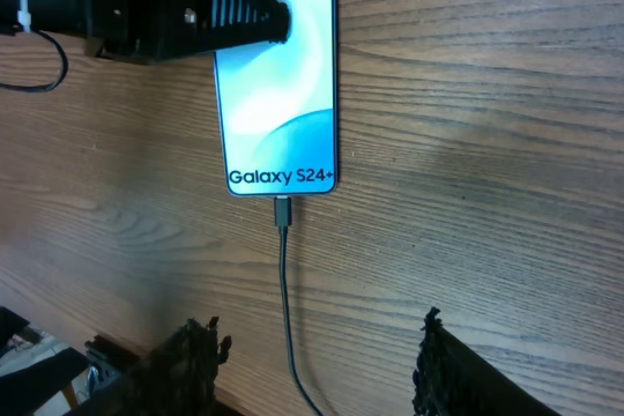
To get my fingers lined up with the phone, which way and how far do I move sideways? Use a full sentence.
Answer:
Compared with the fingertips, the phone sits off to the side by 3.1 cm left.
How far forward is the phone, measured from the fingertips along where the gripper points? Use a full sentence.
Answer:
The along-axis distance from the fingertips to the phone works out to 19.1 cm.
